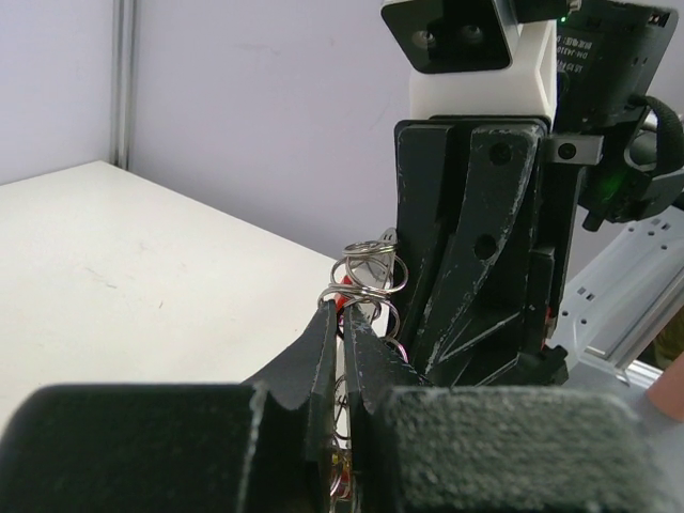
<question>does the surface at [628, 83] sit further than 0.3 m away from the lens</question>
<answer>No.</answer>
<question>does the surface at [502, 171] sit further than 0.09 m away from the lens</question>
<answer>Yes.</answer>
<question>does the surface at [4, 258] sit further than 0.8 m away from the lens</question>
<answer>No.</answer>
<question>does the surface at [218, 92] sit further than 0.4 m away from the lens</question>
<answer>Yes.</answer>
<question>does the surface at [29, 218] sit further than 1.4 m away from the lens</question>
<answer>No.</answer>
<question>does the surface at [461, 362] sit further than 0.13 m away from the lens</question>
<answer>Yes.</answer>
